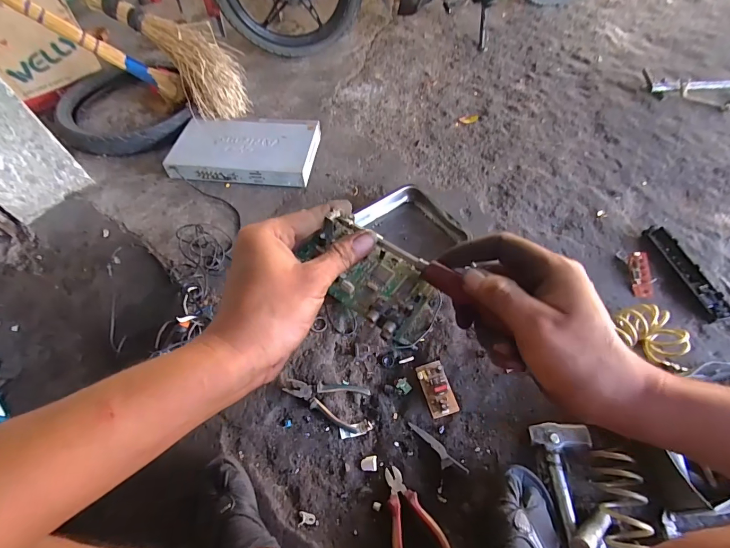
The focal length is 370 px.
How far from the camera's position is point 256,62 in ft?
4.830

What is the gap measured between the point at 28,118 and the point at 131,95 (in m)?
0.552

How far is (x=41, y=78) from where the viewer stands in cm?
128.1

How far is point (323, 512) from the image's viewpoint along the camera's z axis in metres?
0.662

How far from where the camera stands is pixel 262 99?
4.400ft

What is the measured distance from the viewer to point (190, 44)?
109.9 cm

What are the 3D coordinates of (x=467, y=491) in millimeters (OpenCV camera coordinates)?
(185, 394, 668)

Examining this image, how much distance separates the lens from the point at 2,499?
0.170 m

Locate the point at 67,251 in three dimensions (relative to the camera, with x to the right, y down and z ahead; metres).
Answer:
(-0.783, -0.059, 0.970)

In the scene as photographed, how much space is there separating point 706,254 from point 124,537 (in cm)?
138.7

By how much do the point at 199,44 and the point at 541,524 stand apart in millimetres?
1445

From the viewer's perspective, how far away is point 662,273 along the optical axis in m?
0.906

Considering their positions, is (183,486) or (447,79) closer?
(183,486)

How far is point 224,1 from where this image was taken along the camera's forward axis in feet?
4.280

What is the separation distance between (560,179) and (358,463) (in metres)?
0.944

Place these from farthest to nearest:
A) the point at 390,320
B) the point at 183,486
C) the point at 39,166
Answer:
the point at 39,166 > the point at 183,486 > the point at 390,320

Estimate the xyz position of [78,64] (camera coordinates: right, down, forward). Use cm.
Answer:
(-103.5, -75.7, 133.2)

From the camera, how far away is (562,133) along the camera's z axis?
118.8 cm

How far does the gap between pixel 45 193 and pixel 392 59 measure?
49.61 inches

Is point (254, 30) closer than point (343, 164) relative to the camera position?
No

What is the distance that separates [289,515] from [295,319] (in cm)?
57.4

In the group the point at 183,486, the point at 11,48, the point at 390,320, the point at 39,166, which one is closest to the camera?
the point at 390,320
